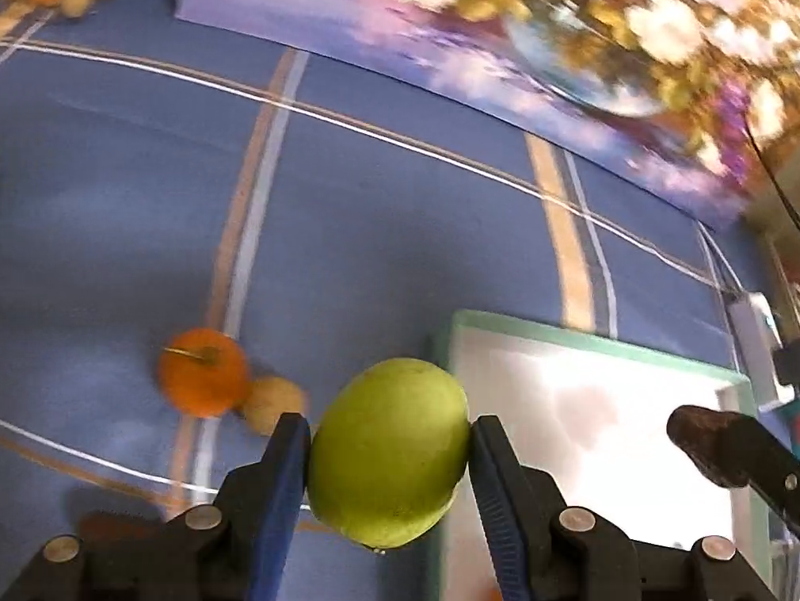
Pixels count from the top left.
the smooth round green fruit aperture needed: 4 cm
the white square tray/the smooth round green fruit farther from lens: the white square tray
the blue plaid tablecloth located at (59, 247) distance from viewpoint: 19 cm
